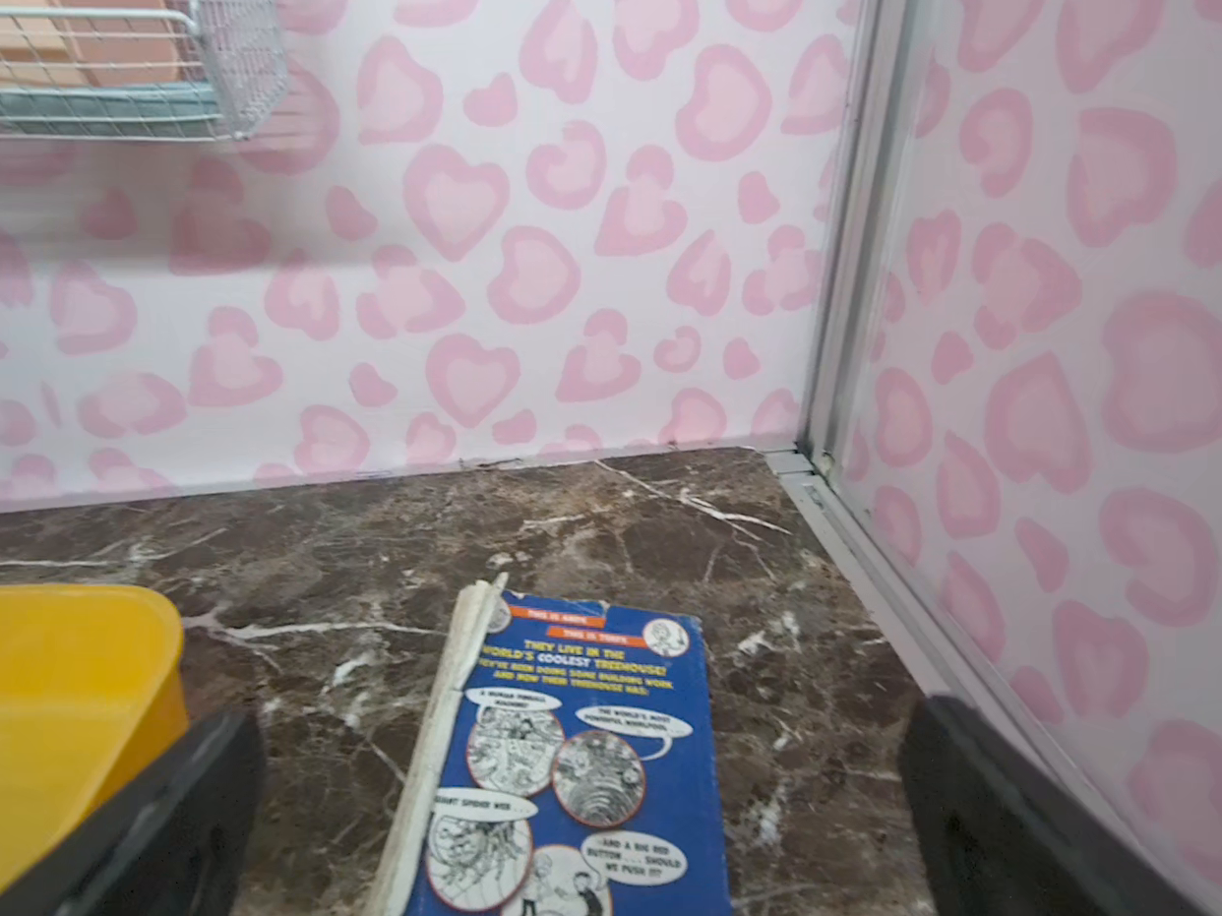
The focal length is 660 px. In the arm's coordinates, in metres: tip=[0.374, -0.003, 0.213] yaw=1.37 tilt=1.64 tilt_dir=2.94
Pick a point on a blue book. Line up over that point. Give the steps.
Blue book: pixel (584, 778)
Spot straight below the gripper: below the image
Gap right in the image: about 0.001 m
Gap up in the image: about 0.122 m
Image right, in the arm's axes = (cos(yaw), sin(yaw)) = (cos(1.37), sin(1.37)) = (0.199, 0.980)
Image up, in the arm's axes = (-sin(yaw), cos(yaw)) = (-0.980, 0.199)
Move = gap right * image right + gap up * image up = 0.001 * (0.199, 0.980) + 0.122 * (-0.980, 0.199) = (-0.119, 0.025) m
New position = tip + move = (0.374, -0.003) + (-0.119, 0.025) = (0.255, 0.022) m
Distance to move = sqrt((-0.119)^2 + 0.025^2) = 0.122 m
Already lined up (within 0.02 m)? 0.122 >= 0.02, so no
